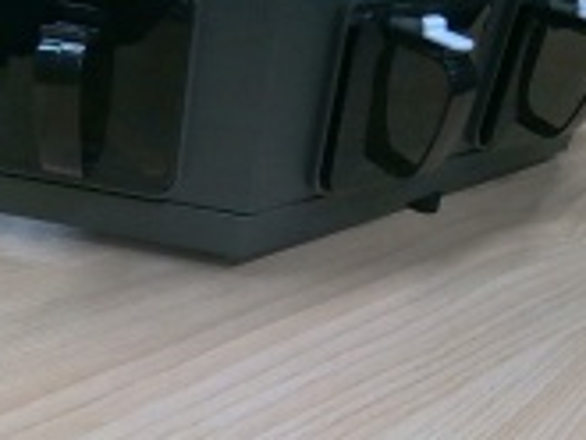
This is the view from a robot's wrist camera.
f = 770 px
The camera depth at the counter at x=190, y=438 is 278 millimeters.
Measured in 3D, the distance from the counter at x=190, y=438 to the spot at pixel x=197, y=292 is 92 millimeters.
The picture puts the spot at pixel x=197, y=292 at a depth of 357 millimeters.
